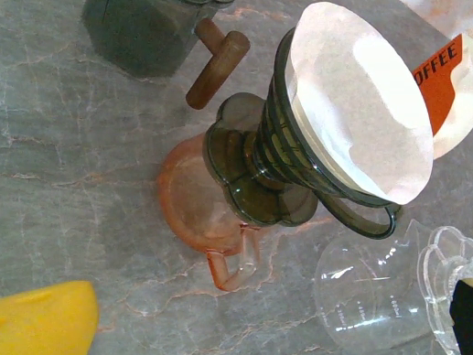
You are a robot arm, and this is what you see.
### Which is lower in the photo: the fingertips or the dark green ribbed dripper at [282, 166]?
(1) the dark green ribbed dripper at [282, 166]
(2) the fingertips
(2) the fingertips

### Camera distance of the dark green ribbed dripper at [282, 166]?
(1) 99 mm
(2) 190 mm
(2) 190 mm

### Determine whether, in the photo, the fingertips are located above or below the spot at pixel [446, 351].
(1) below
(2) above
(2) above

